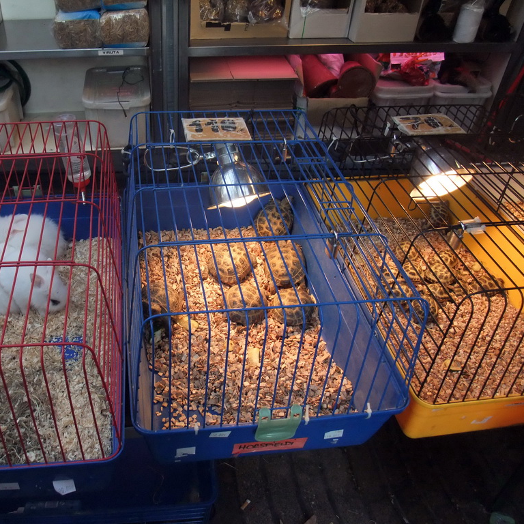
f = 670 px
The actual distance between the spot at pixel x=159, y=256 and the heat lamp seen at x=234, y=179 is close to 0.34 meters.
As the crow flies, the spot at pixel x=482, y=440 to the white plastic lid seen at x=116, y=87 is 1.35 meters.
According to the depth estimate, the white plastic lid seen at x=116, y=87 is 1.96 meters from the camera.
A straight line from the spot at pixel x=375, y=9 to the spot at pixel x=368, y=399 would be 1.08 meters long.
